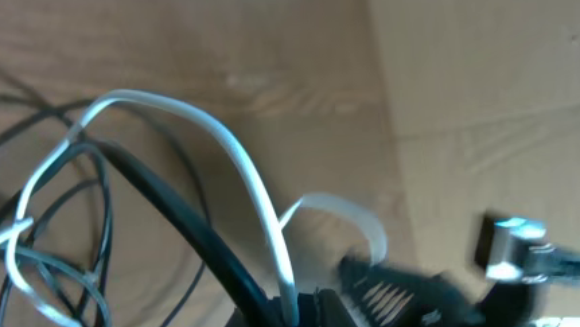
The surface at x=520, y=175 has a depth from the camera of 85.0 centimetres.
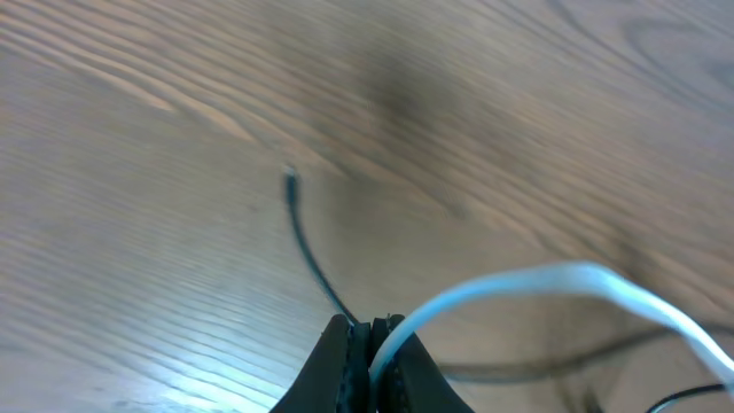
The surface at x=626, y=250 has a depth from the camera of 32.6 centimetres.
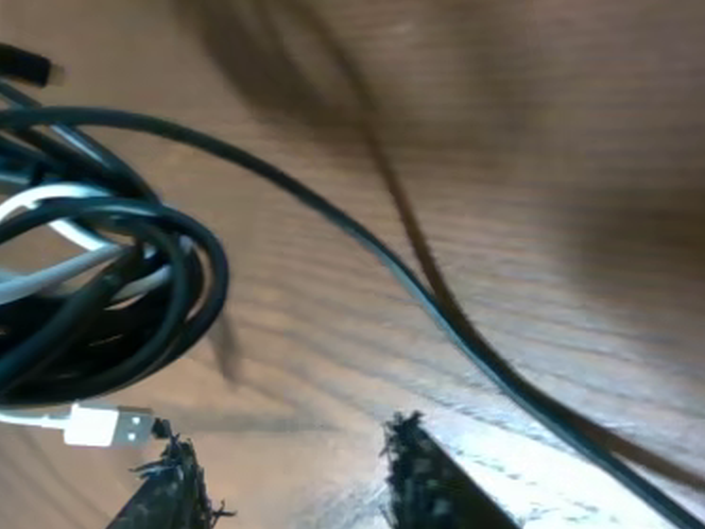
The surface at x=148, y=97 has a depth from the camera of 25.0 centimetres.
